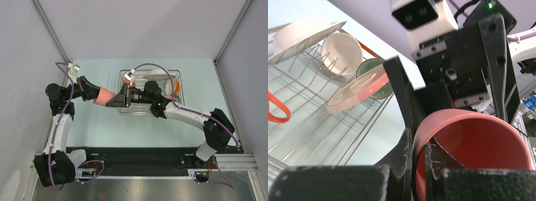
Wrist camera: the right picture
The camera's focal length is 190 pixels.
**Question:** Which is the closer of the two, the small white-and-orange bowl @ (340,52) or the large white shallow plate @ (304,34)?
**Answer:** It's the large white shallow plate.

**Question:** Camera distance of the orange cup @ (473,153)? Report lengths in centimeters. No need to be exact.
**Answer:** About 17 cm.

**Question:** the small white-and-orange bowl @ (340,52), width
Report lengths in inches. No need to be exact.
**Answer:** 4 in wide.

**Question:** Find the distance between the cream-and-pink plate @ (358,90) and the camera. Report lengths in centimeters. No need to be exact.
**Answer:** Close to 40 cm.

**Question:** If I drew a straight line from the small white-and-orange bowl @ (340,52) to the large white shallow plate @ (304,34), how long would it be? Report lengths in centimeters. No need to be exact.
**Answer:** My estimate is 15 cm.

